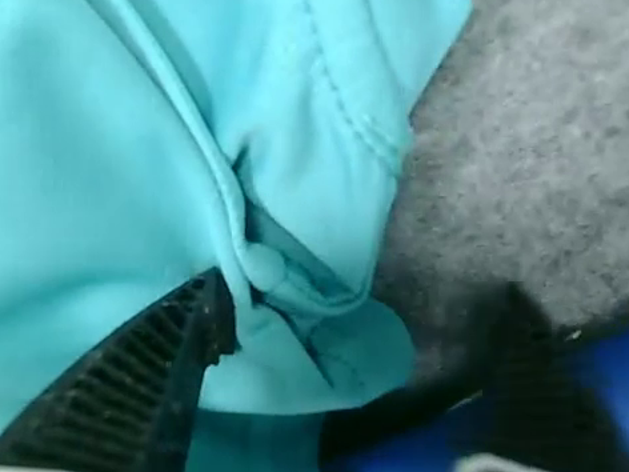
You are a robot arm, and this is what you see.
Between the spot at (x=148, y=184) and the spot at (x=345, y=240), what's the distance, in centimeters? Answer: Around 4.1cm.
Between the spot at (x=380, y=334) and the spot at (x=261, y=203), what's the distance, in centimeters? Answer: Around 3.9cm.
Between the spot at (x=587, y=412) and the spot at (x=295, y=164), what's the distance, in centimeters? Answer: Around 6.2cm.
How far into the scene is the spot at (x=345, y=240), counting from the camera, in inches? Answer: 4.7in, roughly.
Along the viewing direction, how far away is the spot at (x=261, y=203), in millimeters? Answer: About 118mm.
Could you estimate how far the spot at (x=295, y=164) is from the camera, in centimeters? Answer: It's roughly 11.3cm from the lens.
